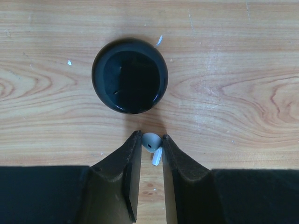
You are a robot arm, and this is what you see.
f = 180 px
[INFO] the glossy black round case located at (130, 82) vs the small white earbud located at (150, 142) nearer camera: The glossy black round case
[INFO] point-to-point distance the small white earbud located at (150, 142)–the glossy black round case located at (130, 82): 55 mm
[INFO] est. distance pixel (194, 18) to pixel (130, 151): 92 mm
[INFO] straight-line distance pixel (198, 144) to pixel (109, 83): 90 mm
